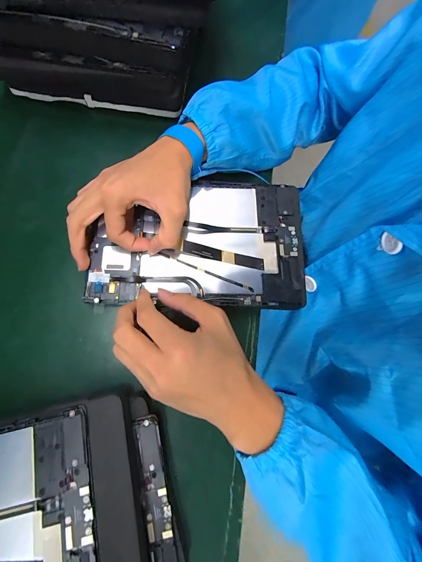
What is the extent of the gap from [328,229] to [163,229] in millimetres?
186

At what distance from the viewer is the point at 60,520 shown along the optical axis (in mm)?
221

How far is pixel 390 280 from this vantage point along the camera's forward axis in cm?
22.5

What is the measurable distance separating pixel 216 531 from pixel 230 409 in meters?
0.136

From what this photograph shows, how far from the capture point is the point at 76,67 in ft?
0.830

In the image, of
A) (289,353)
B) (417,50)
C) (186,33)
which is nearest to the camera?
(417,50)

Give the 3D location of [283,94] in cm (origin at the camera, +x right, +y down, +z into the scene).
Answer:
(8.5, -22.9, 29.1)

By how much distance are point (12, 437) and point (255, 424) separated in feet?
0.691

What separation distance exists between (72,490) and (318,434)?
0.679 ft

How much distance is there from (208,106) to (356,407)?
321 millimetres

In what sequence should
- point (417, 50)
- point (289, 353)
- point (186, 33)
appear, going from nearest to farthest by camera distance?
point (417, 50)
point (186, 33)
point (289, 353)

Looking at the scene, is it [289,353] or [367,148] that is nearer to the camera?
[367,148]

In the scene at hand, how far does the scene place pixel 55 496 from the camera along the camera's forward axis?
22.3cm

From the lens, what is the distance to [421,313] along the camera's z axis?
210 millimetres

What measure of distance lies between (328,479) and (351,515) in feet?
0.117

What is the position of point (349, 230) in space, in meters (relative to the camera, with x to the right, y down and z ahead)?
(0.138, -0.058, 0.278)

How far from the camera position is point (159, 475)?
0.264 m

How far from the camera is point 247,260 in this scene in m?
0.307

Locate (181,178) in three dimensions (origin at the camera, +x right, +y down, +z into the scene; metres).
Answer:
(-0.032, -0.110, 0.251)

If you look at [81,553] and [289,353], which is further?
[289,353]

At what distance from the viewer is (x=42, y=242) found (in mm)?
296

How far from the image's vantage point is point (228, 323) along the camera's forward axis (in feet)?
0.860

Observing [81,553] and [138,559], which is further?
[138,559]
